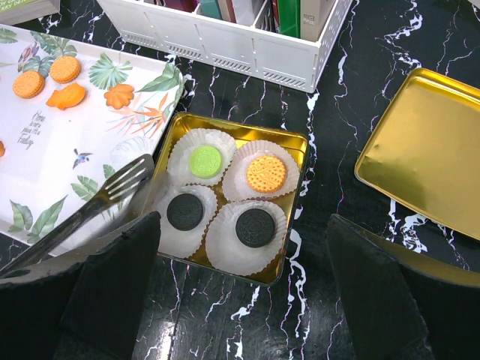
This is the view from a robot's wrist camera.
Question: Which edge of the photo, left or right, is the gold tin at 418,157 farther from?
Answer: Left

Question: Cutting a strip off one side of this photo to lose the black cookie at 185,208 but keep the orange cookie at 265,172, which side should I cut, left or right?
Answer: Left

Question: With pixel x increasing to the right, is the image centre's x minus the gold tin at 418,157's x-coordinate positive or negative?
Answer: Negative

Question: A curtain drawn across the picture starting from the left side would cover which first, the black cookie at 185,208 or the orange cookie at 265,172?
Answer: The black cookie

